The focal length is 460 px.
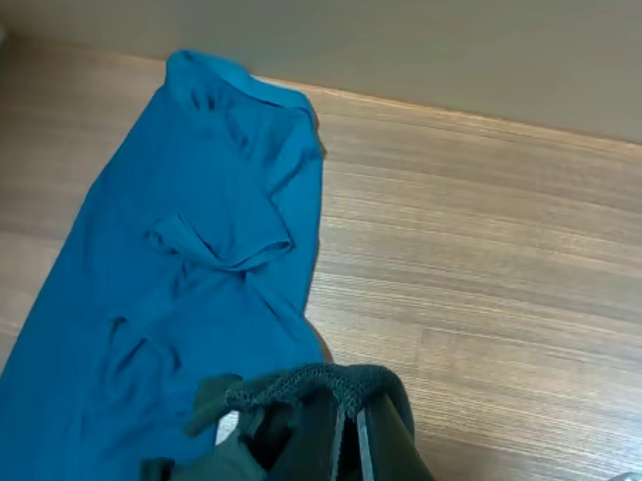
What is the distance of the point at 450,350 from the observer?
0.470 metres

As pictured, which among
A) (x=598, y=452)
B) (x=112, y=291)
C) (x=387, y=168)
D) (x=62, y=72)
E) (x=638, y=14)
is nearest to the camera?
(x=638, y=14)

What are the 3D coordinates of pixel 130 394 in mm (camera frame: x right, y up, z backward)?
(-188, -152, -468)

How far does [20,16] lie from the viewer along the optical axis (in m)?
0.618

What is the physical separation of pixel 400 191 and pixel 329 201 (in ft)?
0.277

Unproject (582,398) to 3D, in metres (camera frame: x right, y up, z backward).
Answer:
(0.265, -0.160, -0.443)

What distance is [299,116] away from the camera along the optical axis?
561 millimetres

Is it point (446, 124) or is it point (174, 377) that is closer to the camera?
point (174, 377)

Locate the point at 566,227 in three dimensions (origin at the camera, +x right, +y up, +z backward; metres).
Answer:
(0.284, 0.015, -0.508)

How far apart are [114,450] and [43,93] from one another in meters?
0.461

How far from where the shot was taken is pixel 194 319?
1.595ft

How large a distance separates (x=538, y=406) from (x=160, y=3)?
597 millimetres

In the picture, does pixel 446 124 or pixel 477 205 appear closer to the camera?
pixel 477 205

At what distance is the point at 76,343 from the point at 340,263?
28.7 centimetres

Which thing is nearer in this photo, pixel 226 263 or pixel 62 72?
pixel 226 263

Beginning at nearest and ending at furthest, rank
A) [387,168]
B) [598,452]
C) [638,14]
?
[638,14] < [598,452] < [387,168]

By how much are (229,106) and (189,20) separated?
0.104 m

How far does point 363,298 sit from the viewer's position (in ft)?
1.629

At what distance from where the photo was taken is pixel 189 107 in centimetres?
56.7

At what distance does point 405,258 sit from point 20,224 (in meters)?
0.448

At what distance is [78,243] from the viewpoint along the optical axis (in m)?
0.535

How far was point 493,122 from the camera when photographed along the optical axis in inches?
22.16

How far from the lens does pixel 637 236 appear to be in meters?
0.497
